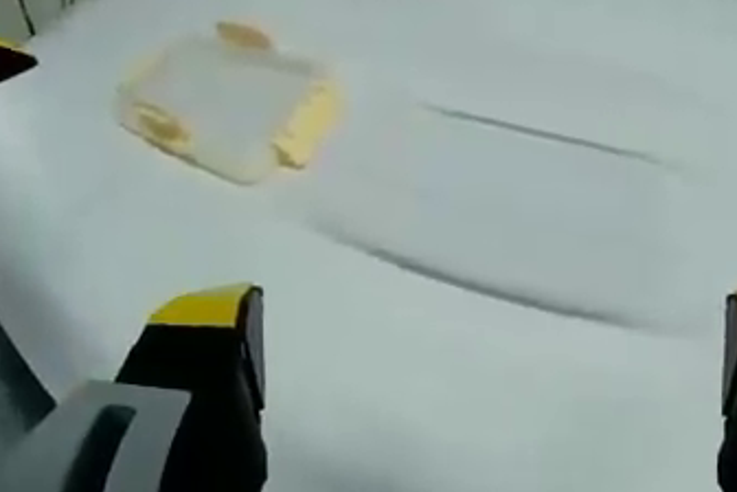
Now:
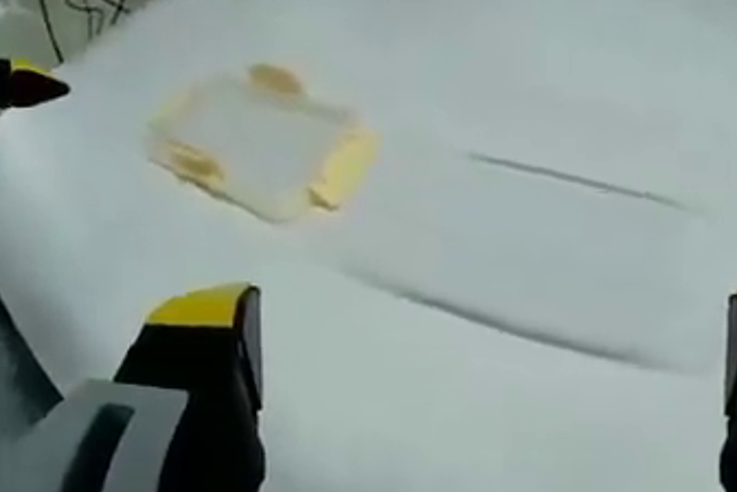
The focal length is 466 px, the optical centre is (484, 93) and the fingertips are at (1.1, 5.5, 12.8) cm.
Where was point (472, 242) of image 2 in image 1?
[445, 199]
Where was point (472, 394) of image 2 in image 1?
[451, 358]
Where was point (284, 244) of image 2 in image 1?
[251, 204]
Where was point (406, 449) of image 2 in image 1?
[388, 415]
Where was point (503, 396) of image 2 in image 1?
[483, 360]
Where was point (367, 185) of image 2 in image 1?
[335, 141]
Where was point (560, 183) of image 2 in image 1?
[534, 139]
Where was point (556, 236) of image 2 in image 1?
[532, 192]
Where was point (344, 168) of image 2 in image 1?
[311, 122]
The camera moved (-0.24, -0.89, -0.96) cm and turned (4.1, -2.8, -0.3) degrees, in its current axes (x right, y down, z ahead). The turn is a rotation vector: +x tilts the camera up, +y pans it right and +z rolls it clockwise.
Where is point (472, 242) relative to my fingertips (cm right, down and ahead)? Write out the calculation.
Match in image 1: (445, 199)
Lens distortion: small
With the camera's turn undone = (445, 199) rotated by (-4.1, 2.8, 0.3) degrees = (467, 234)
Disparity in y = 234 − 242 = -8 px, too small to triangulate
Depth by eye ≈ 24.9 cm
Right of the camera ≈ -0.6 cm
Down from the camera ≈ 8.3 cm
Offset = (right, down, depth) − fingertips = (-0.6, 8.3, 24.9) − (1.1, 5.5, 12.8) = (-1.7, 2.8, 12.1) cm
Would closing now pinch that exact spot? no
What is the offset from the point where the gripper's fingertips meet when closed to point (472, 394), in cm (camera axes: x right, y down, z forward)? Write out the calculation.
Match in image 1: (451, 358)
Lens distortion: too large to triangulate
Depth by eye ≈ 17.8 cm
Right of the camera ≈ -0.5 cm
Down from the camera ≈ 13.5 cm
Offset = (right, down, depth) − fingertips = (-0.5, 13.5, 17.8) − (1.1, 5.5, 12.8) = (-1.6, 8.0, 5.0) cm
Would closing now pinch that exact spot? no
